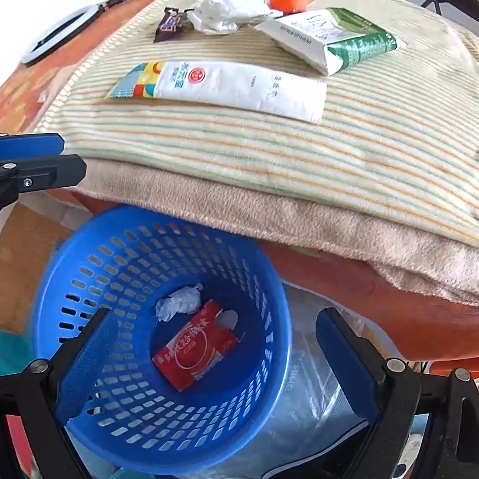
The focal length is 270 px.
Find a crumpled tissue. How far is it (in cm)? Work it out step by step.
Pixel: (178, 302)
Opposite edges: (155, 310), (200, 296)
Size in pixels = sqrt((200 - 155)**2 + (310 - 296)**2) = 47 px
Actual size ~ 8.0 cm
Depth = focal length * actual size / size in pixels = 270 * 8.0 / 47 = 46.0 cm
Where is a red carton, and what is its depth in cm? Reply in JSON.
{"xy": [196, 347], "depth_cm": 40.1}
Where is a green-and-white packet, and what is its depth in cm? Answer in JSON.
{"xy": [334, 37], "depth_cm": 16.3}
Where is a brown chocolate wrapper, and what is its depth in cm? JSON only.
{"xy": [172, 22], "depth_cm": 25.1}
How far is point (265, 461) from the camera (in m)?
0.315
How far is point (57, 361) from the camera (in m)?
0.070
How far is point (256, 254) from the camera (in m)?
0.202
